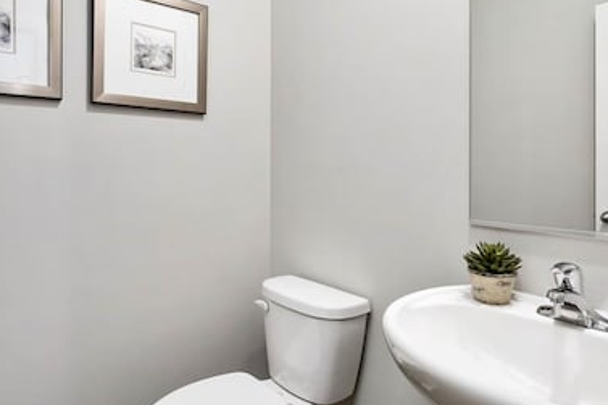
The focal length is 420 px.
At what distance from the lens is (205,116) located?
163cm

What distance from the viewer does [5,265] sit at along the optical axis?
4.04 feet

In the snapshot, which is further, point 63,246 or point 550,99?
point 63,246

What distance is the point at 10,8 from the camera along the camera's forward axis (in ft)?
3.81

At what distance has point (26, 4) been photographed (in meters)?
1.19

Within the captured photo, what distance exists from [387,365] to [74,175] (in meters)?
1.19

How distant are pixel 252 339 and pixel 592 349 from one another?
1.28 m

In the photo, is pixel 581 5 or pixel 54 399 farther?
pixel 54 399

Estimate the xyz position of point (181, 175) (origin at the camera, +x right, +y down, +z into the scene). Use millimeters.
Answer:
(-471, -108, 1580)

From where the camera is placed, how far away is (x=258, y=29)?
5.76 feet

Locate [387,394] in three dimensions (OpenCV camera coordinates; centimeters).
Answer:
(26, 61, 143)

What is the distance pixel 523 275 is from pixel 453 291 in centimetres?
17

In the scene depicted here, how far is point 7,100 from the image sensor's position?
1191 millimetres

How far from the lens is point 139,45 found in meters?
1.42

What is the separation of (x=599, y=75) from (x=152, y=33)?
1334mm

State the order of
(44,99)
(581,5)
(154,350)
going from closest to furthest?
(581,5), (44,99), (154,350)

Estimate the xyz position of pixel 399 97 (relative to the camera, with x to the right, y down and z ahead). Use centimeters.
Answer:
(29, -33, 132)

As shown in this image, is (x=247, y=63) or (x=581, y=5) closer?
(x=581, y=5)

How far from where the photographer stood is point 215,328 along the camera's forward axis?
5.67ft

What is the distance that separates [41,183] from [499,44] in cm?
139

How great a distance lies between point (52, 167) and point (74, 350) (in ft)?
1.99

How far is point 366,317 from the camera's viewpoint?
1.47 metres

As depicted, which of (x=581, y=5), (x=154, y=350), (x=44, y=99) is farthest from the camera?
(x=154, y=350)
